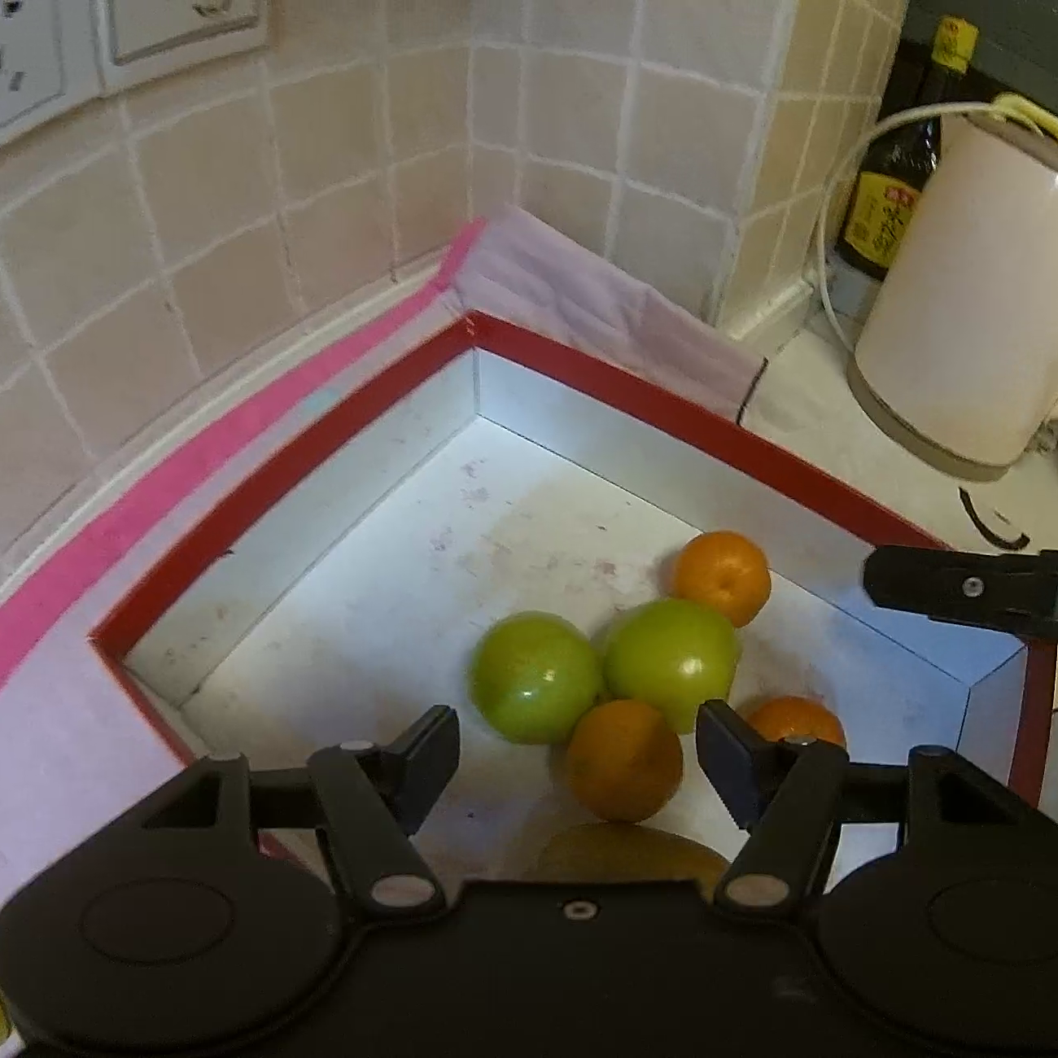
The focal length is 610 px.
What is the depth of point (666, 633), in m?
0.209
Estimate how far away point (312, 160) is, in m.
0.250
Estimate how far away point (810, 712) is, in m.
0.208
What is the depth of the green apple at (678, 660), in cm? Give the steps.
Actual span ≈ 4.7 cm
Opposite edges: (614, 624), (729, 690)
Apparent span = √((729 − 614)² + (690 − 624)²) = 133 px
Depth = focal length × actual span / apparent span = 610 × 4.7 / 133 = 21.6 cm
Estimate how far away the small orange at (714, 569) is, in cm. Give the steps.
Actual span ≈ 4.1 cm
Opposite edges: (680, 552), (769, 596)
Apparent span = √((769 − 680)² + (596 − 552)²) = 99 px
Depth = focal length × actual span / apparent span = 610 × 4.1 / 99 = 25.3 cm
